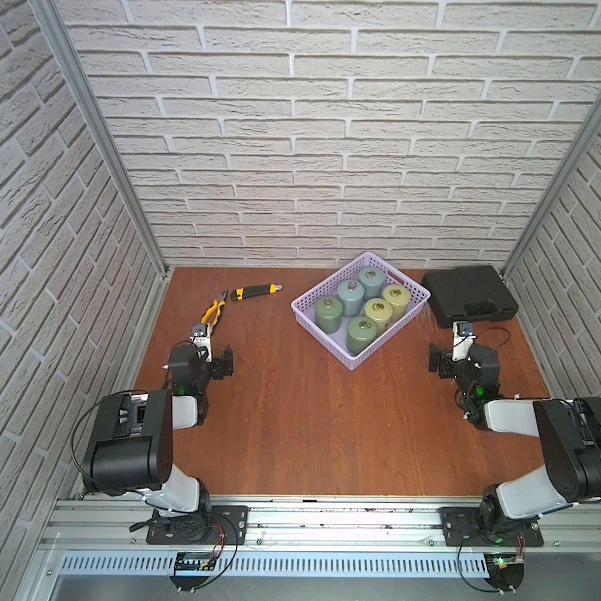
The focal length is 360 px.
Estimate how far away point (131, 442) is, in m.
0.473
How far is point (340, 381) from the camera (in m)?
0.976
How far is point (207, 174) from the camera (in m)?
1.001
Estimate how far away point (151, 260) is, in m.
1.197
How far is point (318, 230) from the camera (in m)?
1.150
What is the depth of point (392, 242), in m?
1.189
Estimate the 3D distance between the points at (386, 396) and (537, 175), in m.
0.733
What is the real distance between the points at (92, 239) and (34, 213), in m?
0.190
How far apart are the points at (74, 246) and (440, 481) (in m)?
0.981
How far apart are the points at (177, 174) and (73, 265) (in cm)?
36.8
